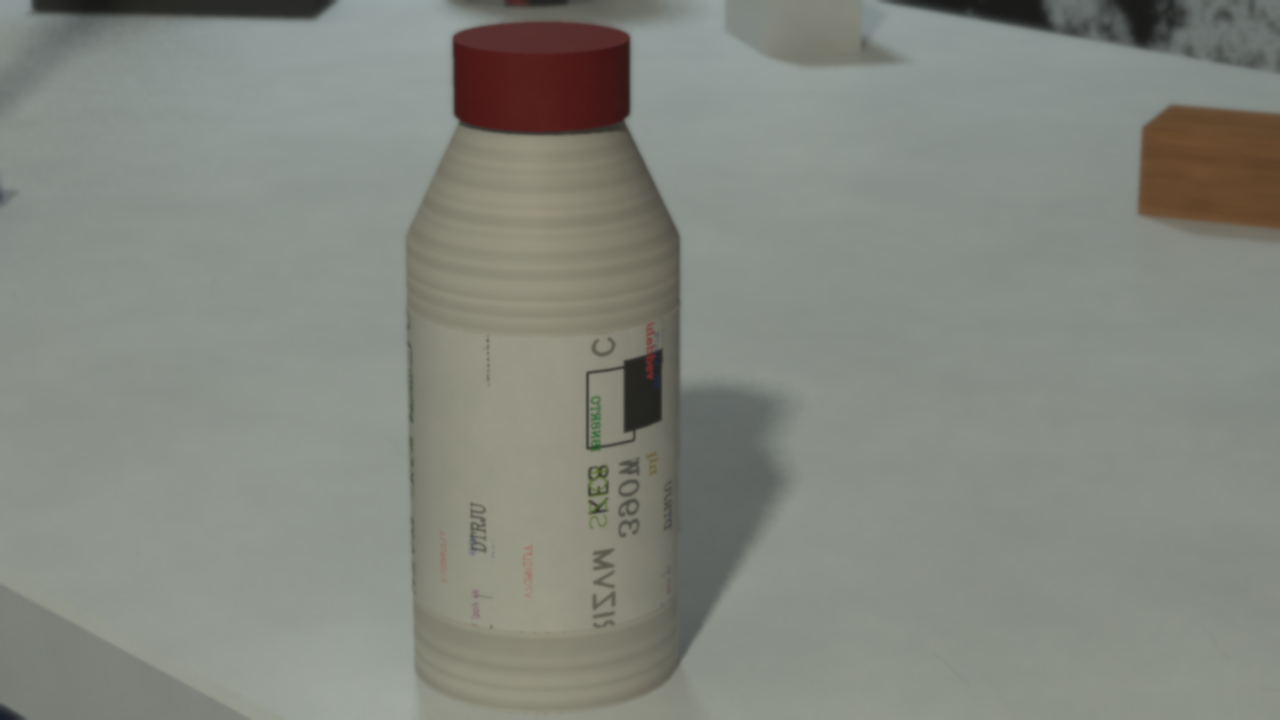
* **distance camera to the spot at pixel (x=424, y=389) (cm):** 49
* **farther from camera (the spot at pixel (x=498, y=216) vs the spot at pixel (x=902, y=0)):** spot at pixel (x=902, y=0)
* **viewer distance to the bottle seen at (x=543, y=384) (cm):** 48
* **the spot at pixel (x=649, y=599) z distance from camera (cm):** 50
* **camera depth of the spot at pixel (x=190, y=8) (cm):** 115
